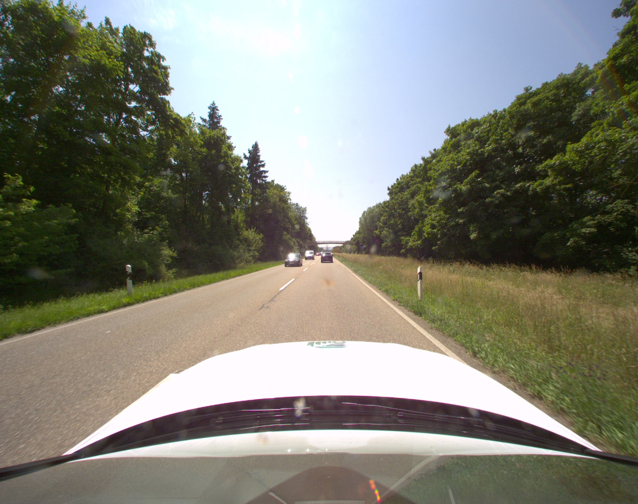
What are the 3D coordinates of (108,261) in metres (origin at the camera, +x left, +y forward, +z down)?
(9.92, 11.03, 0.51)

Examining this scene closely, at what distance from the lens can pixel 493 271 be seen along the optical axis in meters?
14.8

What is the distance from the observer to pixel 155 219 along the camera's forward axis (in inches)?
732

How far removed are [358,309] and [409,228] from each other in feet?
139

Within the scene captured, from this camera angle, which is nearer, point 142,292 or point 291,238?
point 142,292

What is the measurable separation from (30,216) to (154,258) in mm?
5615

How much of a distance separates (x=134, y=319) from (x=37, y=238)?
6.49 metres

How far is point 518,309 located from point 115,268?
15.4m

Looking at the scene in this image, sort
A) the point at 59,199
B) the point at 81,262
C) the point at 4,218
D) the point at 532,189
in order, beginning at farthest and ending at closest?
the point at 532,189
the point at 59,199
the point at 81,262
the point at 4,218

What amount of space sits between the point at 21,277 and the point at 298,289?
9.10 m

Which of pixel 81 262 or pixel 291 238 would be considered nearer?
pixel 81 262

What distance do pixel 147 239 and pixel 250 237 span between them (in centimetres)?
2049

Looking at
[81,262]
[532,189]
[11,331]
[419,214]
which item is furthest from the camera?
[419,214]

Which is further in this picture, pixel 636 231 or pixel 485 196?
pixel 485 196

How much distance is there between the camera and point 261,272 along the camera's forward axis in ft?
63.3

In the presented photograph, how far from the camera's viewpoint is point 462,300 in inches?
294

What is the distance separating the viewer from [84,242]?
12.0 m

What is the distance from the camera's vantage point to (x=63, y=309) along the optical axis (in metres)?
5.60

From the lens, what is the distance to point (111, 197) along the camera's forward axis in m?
12.7

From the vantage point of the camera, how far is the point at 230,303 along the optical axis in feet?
24.3

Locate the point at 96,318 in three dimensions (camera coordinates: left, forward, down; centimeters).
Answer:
(546, 574, 160)

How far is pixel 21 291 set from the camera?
335 inches

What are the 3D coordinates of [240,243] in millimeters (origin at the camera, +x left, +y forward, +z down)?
(11361, 32708, -1022)
